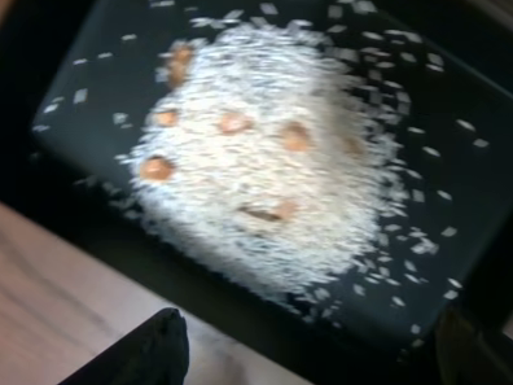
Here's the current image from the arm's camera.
How far must I push the gripper forward so the fingertips line up with the black tray at column 355, row 368 (centimeters)? Leave out the unit.

9.5

need to line up on the black tray at column 355, row 368, how much each way
Give it in centimeters. Leave out the unit. Count right and up as positive.

[+2.7, -12.6]

